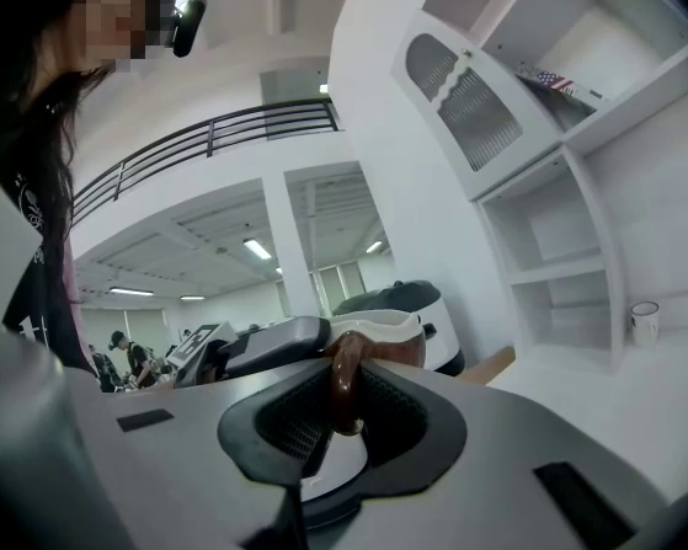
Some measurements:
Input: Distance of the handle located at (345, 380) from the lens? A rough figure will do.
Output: 10 centimetres
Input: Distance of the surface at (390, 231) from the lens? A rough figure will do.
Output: 162 centimetres
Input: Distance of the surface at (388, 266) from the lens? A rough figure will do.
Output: 532 centimetres
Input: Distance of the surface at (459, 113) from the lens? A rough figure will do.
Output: 37 centimetres
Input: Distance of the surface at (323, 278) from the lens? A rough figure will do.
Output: 541 centimetres
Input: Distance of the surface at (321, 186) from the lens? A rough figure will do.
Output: 244 centimetres
